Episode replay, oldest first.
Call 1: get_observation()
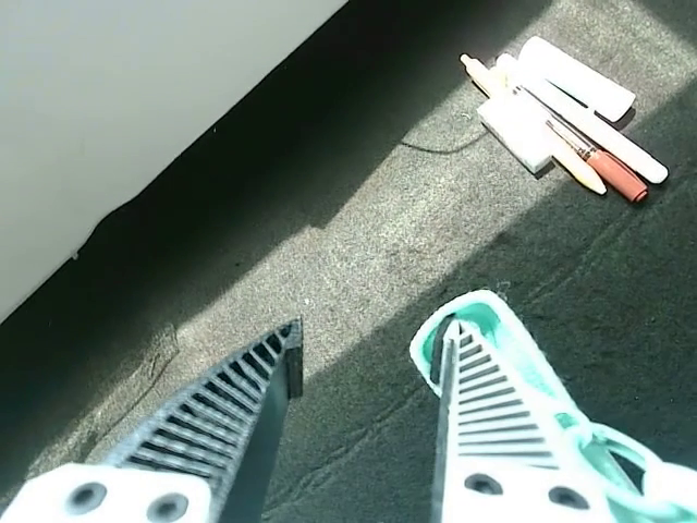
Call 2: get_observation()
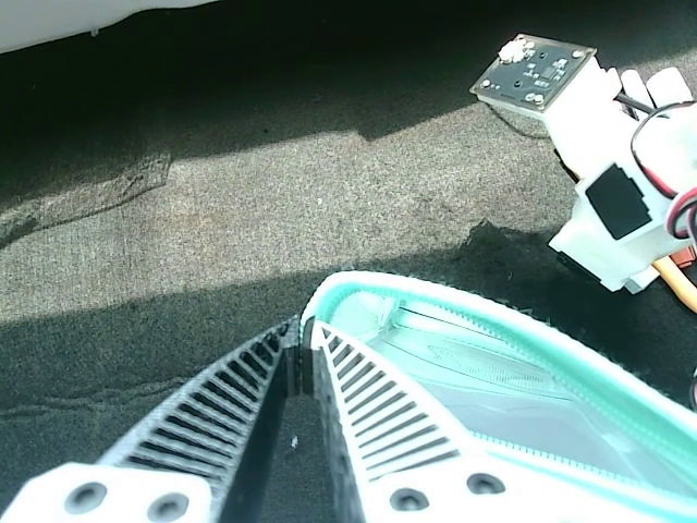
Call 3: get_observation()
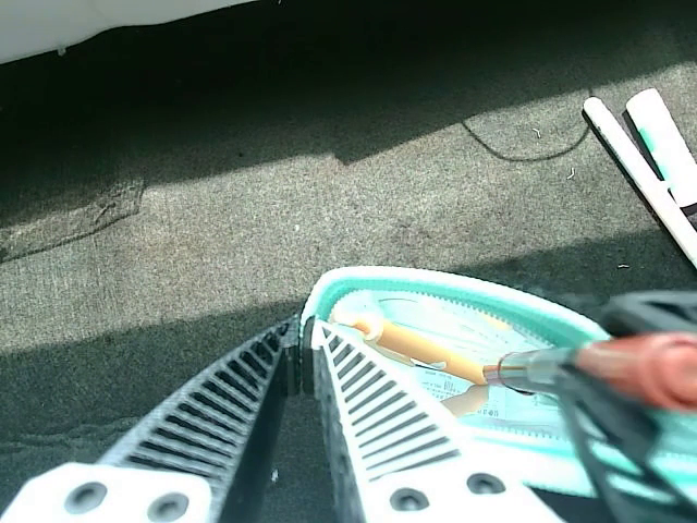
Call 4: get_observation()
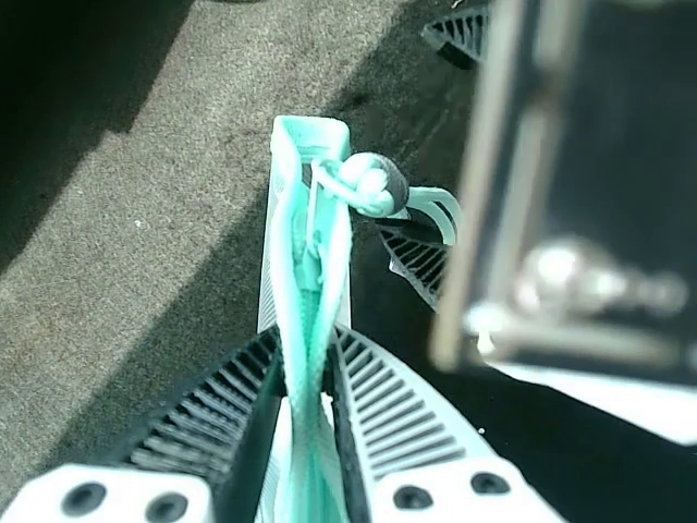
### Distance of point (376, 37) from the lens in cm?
The estimated depth of point (376, 37) from the camera is 24.7 centimeters.

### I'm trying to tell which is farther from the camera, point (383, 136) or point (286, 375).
Ranking point (383, 136) and point (286, 375) by depth, the farther comes out as point (383, 136).

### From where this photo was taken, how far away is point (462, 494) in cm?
Point (462, 494) sits 7.0 centimeters from the camera.

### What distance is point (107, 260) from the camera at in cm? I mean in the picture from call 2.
Point (107, 260) sits 27.6 centimeters from the camera.

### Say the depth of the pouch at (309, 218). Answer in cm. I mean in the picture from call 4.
The distance between the camera and the pouch at (309, 218) comes out to 12.9 centimeters.

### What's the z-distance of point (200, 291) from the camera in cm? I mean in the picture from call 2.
The range from the camera to point (200, 291) is 27.3 centimeters.

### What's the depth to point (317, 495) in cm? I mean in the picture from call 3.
By my estimate, point (317, 495) is 25.3 centimeters from the camera.

